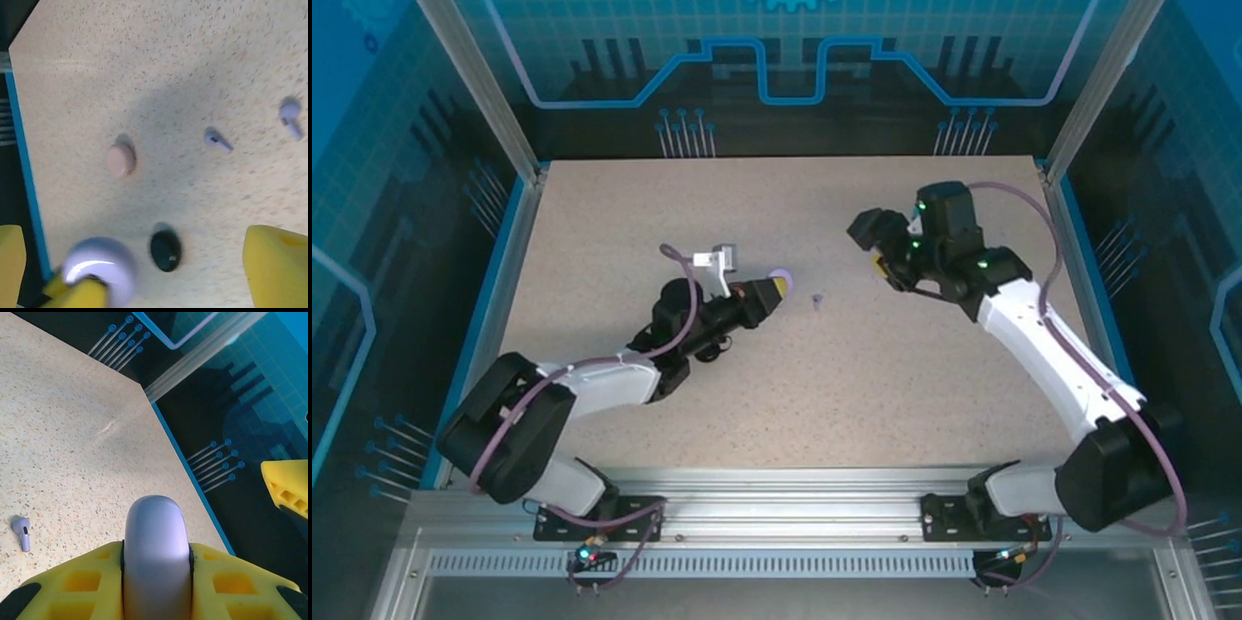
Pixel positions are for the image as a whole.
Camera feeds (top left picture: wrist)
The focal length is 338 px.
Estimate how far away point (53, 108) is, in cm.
65.2
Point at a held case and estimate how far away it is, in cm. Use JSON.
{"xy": [102, 268], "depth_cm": 20.2}
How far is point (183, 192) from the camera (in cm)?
40.0
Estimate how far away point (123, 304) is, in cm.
20.9
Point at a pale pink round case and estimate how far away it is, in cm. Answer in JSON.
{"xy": [120, 159], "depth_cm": 46.2}
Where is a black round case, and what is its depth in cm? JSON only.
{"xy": [166, 250], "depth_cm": 40.2}
